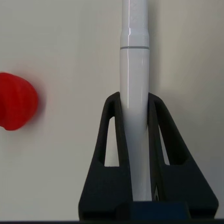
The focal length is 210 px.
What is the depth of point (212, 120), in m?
0.14
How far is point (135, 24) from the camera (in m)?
0.12
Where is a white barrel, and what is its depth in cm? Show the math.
Location: (134, 87)
Opposite edges: (120, 95), (147, 95)
Size in the image = 147 - 120 = 27 px
Real size ≈ 1.6 cm
Depth = focal length · real size / size in the image = 210 · 1.6 / 27 = 12.4 cm
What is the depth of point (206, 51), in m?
0.13
